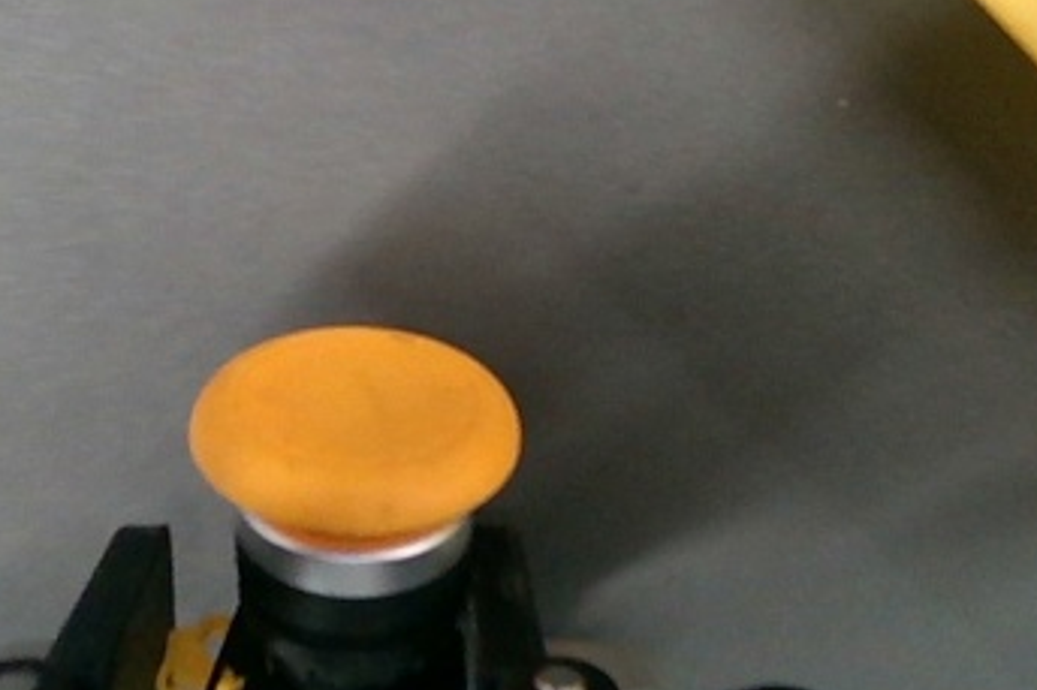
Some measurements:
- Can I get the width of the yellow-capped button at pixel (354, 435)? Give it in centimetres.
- 3.8cm.
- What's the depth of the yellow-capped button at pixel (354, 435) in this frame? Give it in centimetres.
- 13.2cm.
